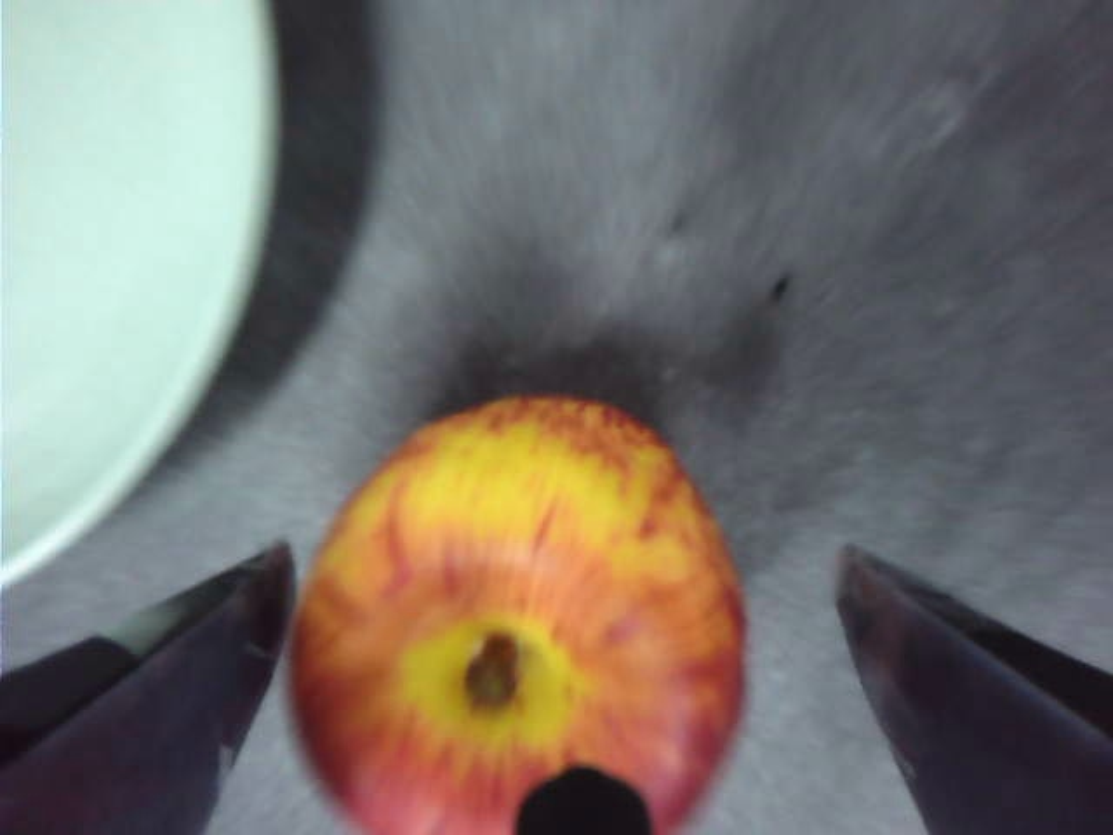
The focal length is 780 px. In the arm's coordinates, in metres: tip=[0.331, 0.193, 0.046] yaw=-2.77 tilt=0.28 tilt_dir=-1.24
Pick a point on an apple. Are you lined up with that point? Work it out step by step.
Apple: at (517, 609)
Spot straight below the gripper: (569, 566)
Offset right in the picture: about -0.007 m
Offset up in the picture: about 0.003 m
Picture right, in the arm's axes = (cos(yaw), sin(yaw)) = (cos(-2.77), sin(-2.77)) = (-0.932, -0.363)
Picture up, in the arm's axes = (-sin(yaw), cos(yaw)) = (0.363, -0.932)
Move = offset right * picture right + offset up * picture up = -0.007 * (-0.932, -0.363) + 0.003 * (0.363, -0.932) = (0.008, 0.000) m
New position = tip + move = (0.331, 0.193) + (0.008, 0.000) = (0.339, 0.193) m
Length of the move = sqrt(0.008^2 + 0.000^2) = 0.008 m
Lined up (within 0.02 m)? 0.008 < 0.02, so yes
